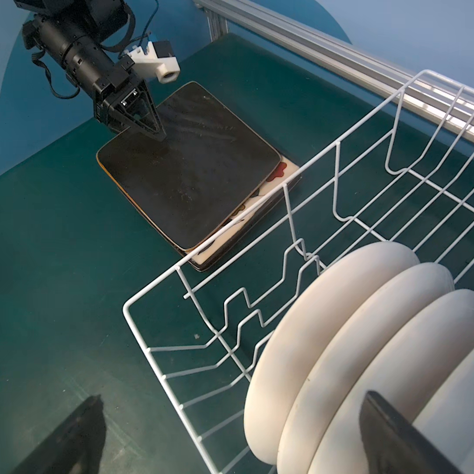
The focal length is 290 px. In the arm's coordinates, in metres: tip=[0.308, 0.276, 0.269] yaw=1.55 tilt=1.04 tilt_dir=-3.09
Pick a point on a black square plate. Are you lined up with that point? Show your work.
Black square plate: at (194, 167)
Where the gripper would land if it went straight down: (248, 430)
Error right in the image: about -0.078 m
Error up in the image: about 0.338 m
Image right, in the arm's axes = (cos(yaw), sin(yaw)) = (cos(1.55), sin(1.55)) = (0.021, 1.000)
Image up, in the arm's axes = (-sin(yaw), cos(yaw)) = (-1.000, 0.021)
Move = error right * image right + error up * image up = -0.078 * (0.021, 1.000) + 0.338 * (-1.000, 0.021) = (-0.340, -0.071) m
New position = tip + move = (0.308, 0.276) + (-0.340, -0.071) = (-0.032, 0.205) m
Length of the move = sqrt((-0.340)^2 + (-0.071)^2) = 0.347 m
Lined up (within 0.02 m)? 0.347 >= 0.02, so no
